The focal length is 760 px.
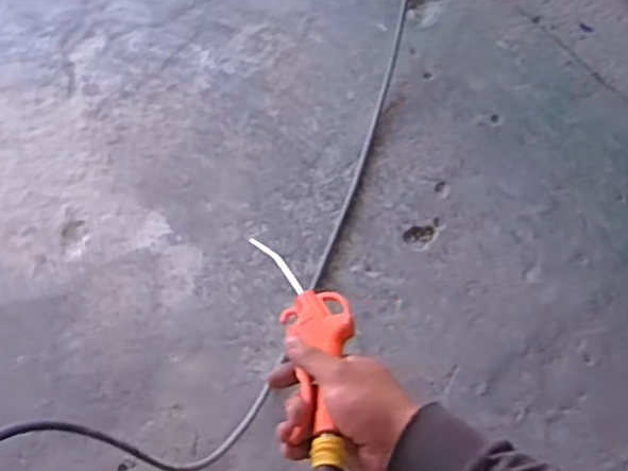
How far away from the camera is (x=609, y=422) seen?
150.2 cm

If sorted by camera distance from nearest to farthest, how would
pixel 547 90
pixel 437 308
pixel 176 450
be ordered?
pixel 176 450 → pixel 437 308 → pixel 547 90

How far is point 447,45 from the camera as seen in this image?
1808mm

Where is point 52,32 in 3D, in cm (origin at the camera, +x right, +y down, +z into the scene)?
(-60.8, -47.0, 175.7)

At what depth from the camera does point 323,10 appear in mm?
1840

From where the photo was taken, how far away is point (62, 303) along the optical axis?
152.4 cm

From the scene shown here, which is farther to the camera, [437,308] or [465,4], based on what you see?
[465,4]

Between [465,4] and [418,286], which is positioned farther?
[465,4]

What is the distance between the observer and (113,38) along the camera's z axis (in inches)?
69.87

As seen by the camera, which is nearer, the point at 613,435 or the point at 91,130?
the point at 613,435

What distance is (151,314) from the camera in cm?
151.6

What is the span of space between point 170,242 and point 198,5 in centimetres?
60.6

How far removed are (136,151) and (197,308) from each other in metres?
0.40

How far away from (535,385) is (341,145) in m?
0.64

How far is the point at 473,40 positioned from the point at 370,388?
4.607ft

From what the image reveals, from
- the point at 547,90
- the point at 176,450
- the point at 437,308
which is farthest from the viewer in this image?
the point at 547,90

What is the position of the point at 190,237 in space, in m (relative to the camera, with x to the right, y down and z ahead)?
(-0.262, 0.005, 1.594)

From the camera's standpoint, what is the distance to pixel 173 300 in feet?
5.01

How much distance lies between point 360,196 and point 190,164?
14.82 inches

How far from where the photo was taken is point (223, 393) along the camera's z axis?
1.45 meters

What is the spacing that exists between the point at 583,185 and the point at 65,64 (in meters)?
1.18

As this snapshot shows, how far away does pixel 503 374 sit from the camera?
1.54 meters

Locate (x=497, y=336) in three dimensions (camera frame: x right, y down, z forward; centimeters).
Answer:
(36.9, 20.6, 155.9)
